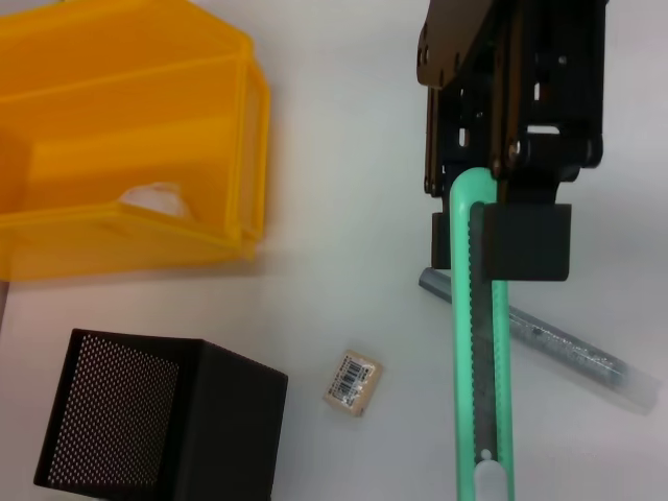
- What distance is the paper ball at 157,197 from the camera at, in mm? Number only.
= 397
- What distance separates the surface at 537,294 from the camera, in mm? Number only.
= 350
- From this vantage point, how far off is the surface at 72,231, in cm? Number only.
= 33.3
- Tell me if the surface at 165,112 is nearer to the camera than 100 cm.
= yes
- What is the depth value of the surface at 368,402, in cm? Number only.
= 35.9
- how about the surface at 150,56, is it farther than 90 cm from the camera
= no
